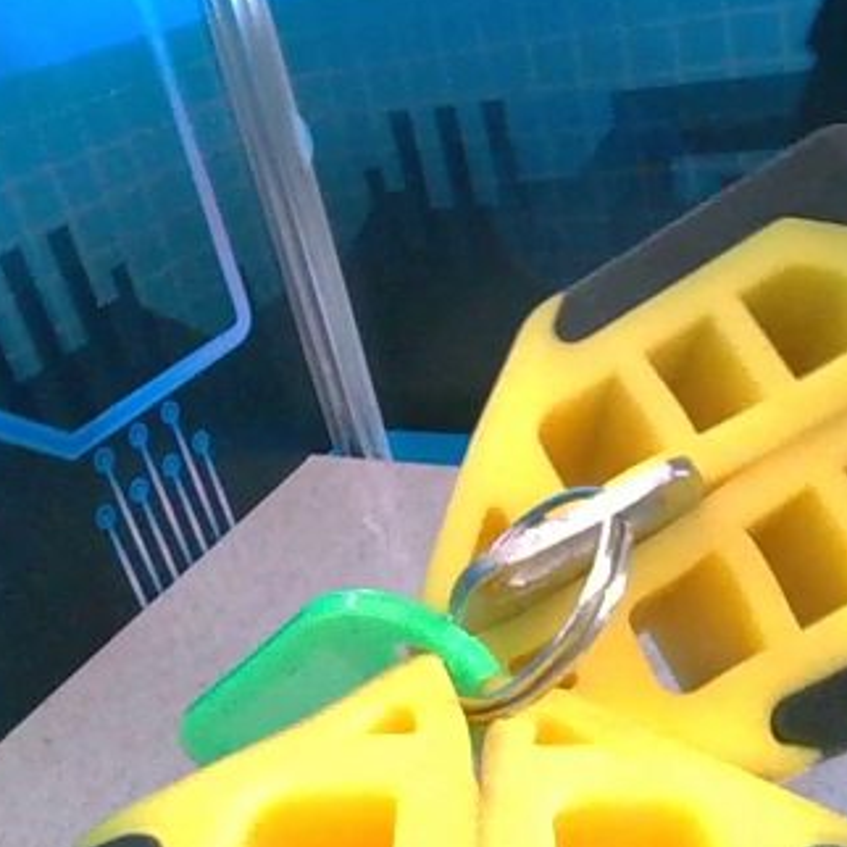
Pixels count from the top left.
| the green tag at (348, 635) L/R | left |
| camera range to the green tag at (348, 635) | 9 cm |
